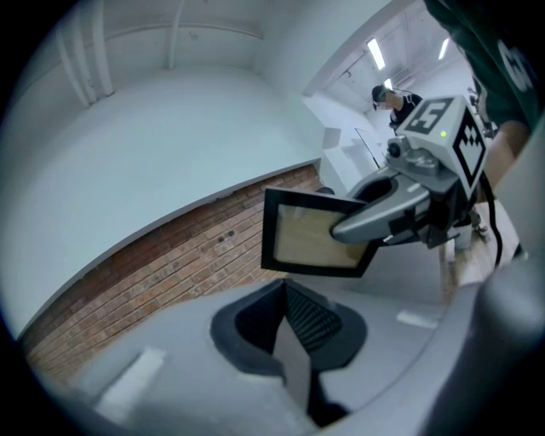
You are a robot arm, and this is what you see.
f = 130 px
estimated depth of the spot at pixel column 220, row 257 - 0.68 m
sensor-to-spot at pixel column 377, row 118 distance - 3.47 m
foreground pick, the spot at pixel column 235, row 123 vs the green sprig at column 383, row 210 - Not in the image
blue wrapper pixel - Not in view
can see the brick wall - Yes
